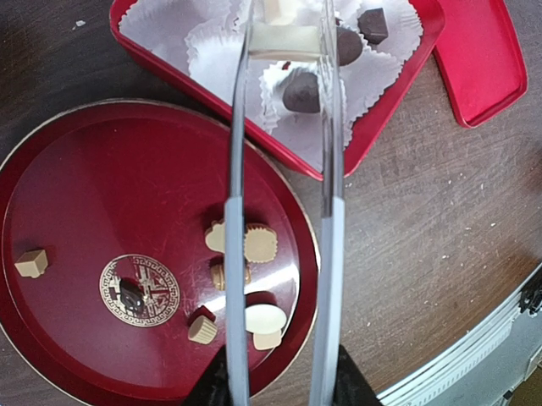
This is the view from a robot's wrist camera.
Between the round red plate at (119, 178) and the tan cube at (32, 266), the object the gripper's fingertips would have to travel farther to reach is the tan cube.
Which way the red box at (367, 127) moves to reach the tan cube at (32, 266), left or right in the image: left.
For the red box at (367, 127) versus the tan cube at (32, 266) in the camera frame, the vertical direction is up.
